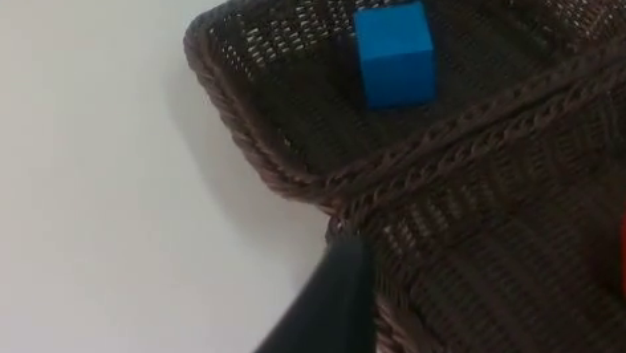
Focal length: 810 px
1. Is it a mistake to try to cover the basket at (527, 13) with a cloth cut exactly to the outline of the blue cube at (394, 36)?
yes
2. Suppose a drawer is sized exactly for the blue cube at (394, 36). Could the basket at (527, 13) go in it?
no
